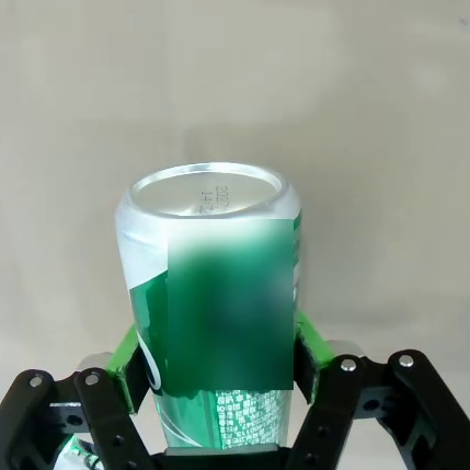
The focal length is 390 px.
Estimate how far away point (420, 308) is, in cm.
16.3
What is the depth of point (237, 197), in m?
0.105
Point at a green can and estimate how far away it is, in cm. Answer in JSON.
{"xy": [209, 231], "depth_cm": 9.3}
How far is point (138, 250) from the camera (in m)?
0.100
